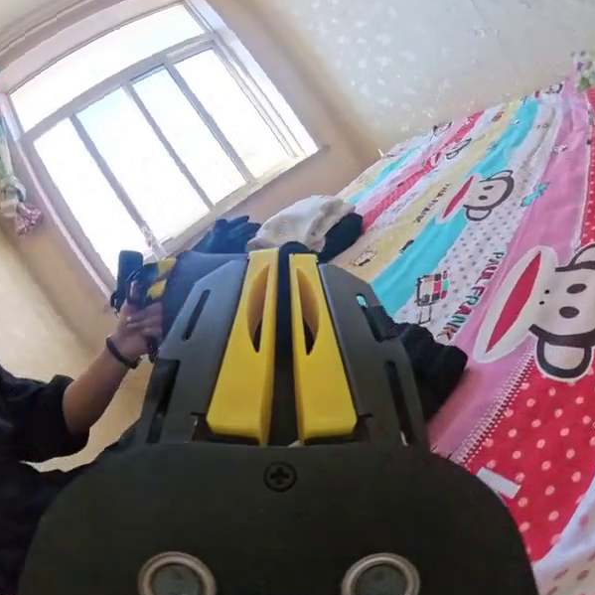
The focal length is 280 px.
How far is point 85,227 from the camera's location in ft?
4.37

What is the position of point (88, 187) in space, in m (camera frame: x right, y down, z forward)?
(-1.267, -0.637, 1.303)

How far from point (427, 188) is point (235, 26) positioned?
1.90 m

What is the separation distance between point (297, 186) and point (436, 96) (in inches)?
38.75

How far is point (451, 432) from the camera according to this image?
0.20 m

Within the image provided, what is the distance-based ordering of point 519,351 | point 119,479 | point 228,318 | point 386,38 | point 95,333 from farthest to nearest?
point 95,333 > point 386,38 > point 519,351 > point 228,318 > point 119,479

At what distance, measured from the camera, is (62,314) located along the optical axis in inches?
48.33

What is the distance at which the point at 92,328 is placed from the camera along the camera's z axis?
1321 mm

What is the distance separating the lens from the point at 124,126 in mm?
1337

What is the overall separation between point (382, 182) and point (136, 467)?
1.16 m

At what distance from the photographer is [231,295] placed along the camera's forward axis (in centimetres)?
9.2

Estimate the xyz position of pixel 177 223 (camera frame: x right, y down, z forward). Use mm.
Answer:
(-742, -442, 1575)

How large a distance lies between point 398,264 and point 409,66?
129.4cm

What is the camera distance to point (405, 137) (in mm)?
1411

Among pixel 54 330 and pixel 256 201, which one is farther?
pixel 256 201

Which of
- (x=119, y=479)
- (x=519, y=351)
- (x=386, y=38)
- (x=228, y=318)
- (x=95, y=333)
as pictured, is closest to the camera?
(x=119, y=479)

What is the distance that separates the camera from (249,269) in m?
0.10

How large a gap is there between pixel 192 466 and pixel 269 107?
211.6 cm

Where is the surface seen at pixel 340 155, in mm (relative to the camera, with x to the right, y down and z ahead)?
(310, -964, 1748)

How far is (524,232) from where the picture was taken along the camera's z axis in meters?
0.32

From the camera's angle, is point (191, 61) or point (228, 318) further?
point (191, 61)

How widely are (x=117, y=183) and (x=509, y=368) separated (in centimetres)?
187.7

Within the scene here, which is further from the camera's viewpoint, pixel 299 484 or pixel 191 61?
pixel 191 61
